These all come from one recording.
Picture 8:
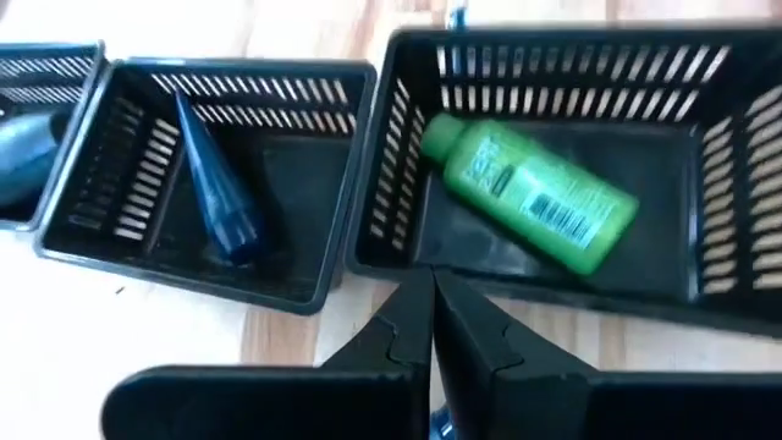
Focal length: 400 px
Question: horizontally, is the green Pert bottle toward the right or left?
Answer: right

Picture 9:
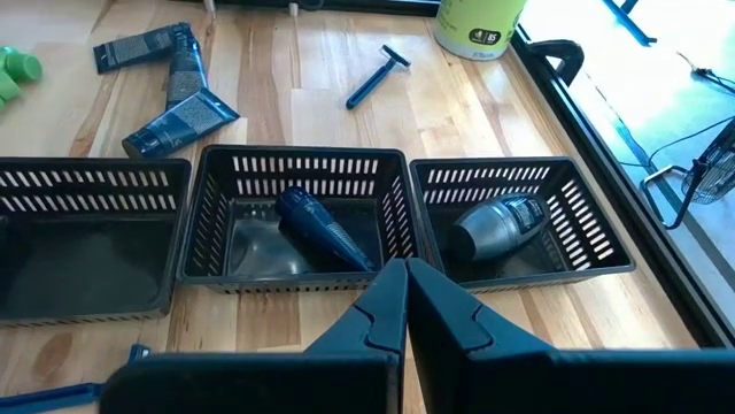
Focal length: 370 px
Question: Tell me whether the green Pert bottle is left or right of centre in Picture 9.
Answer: left

